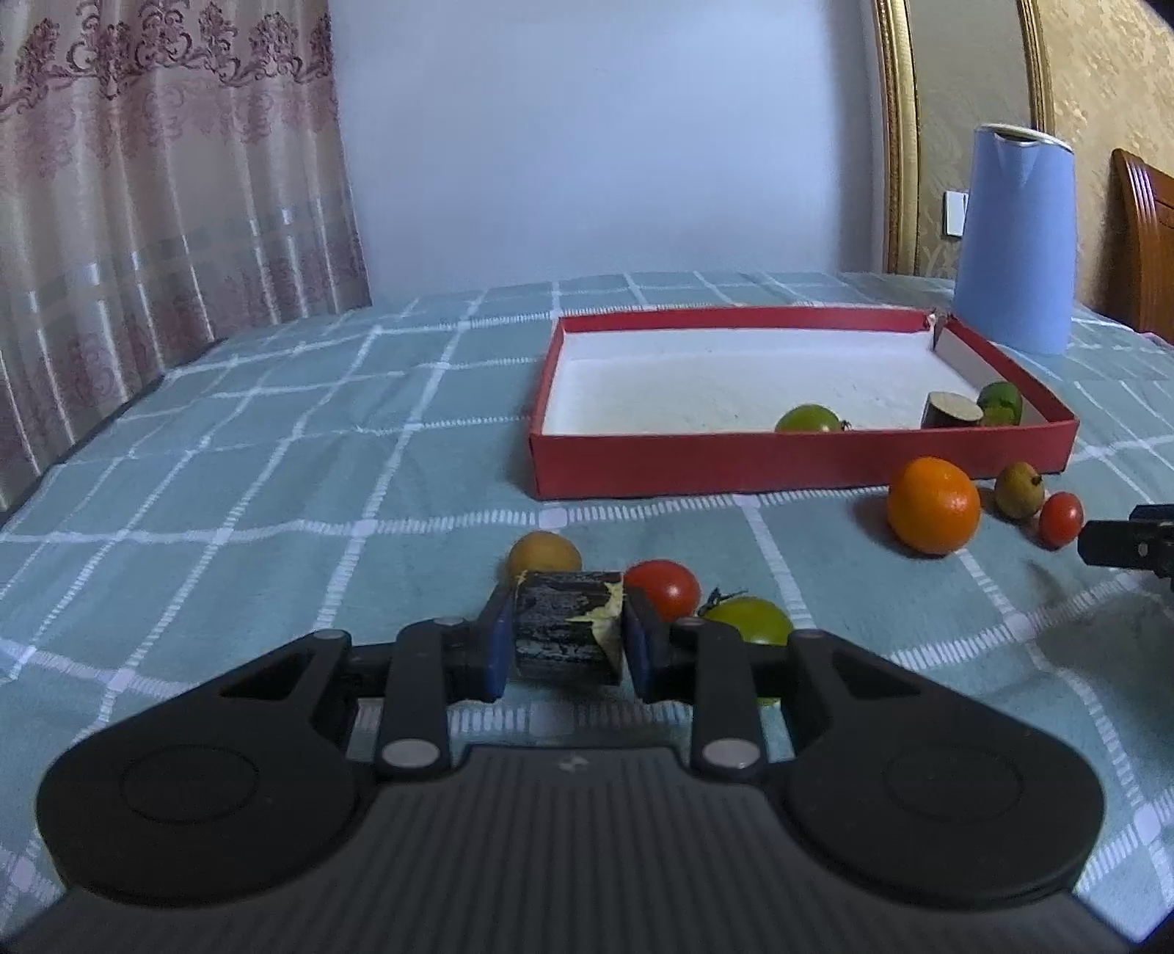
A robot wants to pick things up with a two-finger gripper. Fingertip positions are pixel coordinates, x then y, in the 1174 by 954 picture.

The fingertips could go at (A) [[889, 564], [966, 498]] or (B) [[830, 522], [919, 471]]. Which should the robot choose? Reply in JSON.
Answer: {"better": "A", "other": "slips"}

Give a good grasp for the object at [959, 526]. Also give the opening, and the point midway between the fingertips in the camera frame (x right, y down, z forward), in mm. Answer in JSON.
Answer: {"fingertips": [[861, 500], [993, 550]], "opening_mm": 67, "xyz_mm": [153, 26, 199]}

